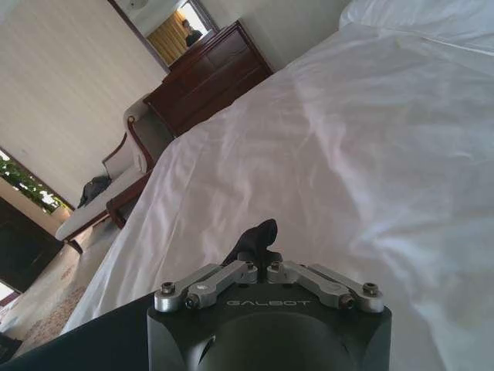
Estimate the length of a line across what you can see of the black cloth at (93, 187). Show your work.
True span: about 43.3 cm
Opposite edges: (80, 199), (107, 177)
Apparent span = sqrt((107 - 80)^2 + (199 - 177)^2) = 35 px
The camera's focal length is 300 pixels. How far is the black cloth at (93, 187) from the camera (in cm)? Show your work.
Distance from the camera = focal length * true span / apparent span = 300 * 43.3 / 35 = 371.1 cm
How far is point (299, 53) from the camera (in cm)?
306.9
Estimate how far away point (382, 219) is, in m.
0.373
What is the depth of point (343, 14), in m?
1.238
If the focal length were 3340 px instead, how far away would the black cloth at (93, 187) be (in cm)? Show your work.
Distance from the camera = focal length * true span / apparent span = 3340 * 43.3 / 35 = 4132.1 cm
